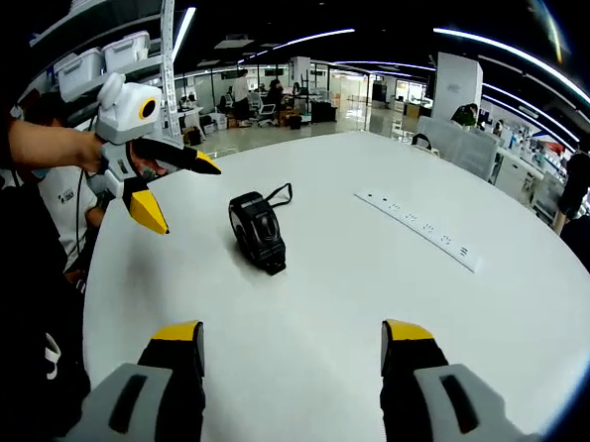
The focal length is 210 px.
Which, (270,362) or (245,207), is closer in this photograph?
(270,362)

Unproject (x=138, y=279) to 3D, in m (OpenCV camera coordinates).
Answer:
(-0.242, 0.090, 0.248)

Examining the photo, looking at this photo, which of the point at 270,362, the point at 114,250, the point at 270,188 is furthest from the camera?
the point at 270,188

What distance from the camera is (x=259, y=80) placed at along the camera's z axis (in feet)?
16.288

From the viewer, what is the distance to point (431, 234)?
1.067 ft

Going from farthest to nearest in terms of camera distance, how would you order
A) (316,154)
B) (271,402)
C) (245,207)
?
(316,154)
(245,207)
(271,402)

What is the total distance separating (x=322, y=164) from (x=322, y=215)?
0.845 ft

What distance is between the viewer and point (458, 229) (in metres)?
0.335

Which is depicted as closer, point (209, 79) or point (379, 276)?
point (379, 276)

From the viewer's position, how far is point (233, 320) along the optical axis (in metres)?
0.212

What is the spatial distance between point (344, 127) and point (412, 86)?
289.8cm

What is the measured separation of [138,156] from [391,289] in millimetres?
374

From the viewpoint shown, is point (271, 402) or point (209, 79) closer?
point (271, 402)

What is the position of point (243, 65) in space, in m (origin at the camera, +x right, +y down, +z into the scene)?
(-1.513, -4.603, 4.819)

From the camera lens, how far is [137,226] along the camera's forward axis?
0.360 m

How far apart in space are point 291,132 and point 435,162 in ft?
11.837

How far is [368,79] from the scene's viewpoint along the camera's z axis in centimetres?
504.9

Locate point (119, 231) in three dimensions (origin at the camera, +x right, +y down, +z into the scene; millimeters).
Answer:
(-393, 21, 348)

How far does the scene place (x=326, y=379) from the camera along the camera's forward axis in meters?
0.158

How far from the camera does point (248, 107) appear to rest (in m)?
4.486

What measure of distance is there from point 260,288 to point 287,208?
184mm

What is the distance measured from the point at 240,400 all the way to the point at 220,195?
15.68 inches

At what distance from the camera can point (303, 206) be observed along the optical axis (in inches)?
15.74
